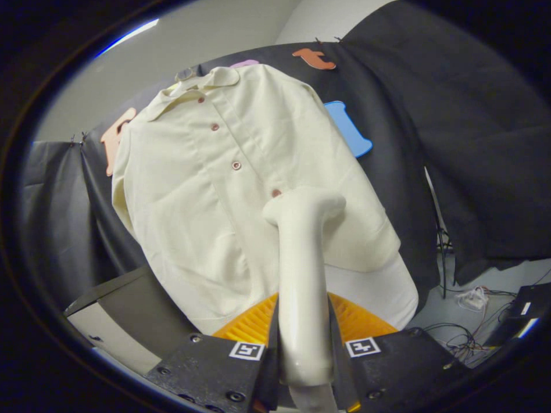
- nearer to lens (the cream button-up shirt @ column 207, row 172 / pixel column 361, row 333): pixel column 361, row 333
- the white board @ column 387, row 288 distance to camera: 0.250 m
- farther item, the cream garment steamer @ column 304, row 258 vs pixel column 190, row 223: pixel column 190, row 223
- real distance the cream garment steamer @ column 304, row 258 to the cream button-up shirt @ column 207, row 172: 0.233 m
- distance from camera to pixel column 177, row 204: 0.283 m
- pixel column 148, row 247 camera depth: 0.272 m
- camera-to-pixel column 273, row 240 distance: 0.276 m
